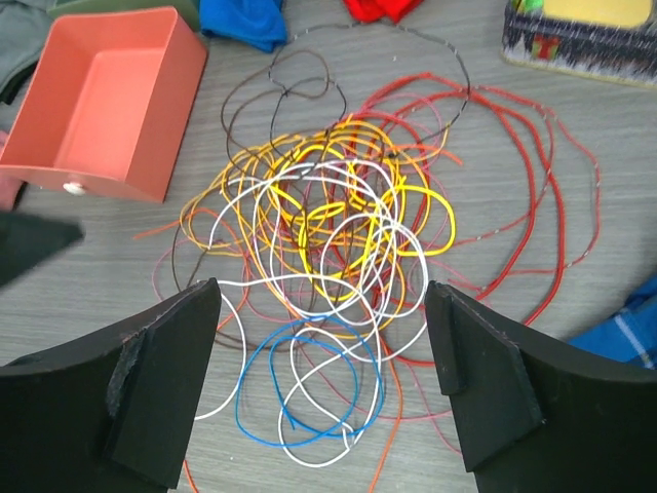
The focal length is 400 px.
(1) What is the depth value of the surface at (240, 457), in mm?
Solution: Around 336 mm
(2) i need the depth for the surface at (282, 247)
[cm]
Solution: Around 37.0 cm
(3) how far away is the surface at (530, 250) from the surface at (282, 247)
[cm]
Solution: Around 20.8 cm
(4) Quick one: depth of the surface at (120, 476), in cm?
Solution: Around 8.4 cm
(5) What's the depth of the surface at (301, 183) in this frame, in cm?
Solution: Around 38.1 cm
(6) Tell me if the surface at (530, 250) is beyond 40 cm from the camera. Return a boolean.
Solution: False
